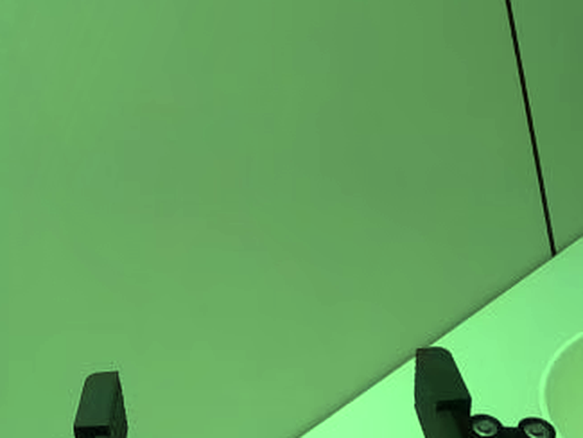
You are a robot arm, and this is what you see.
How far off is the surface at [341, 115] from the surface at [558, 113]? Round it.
Around 19 centimeters.

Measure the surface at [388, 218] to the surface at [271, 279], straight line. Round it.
Around 8 centimeters.

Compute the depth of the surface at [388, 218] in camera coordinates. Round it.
Around 42 centimeters.

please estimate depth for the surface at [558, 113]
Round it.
Around 49 centimeters.

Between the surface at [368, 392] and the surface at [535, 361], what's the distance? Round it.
Around 10 centimeters.

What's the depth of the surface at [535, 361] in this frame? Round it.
Around 43 centimeters.

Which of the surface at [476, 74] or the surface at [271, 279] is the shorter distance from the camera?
The surface at [271, 279].

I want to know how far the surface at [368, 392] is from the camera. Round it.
Around 43 centimeters.

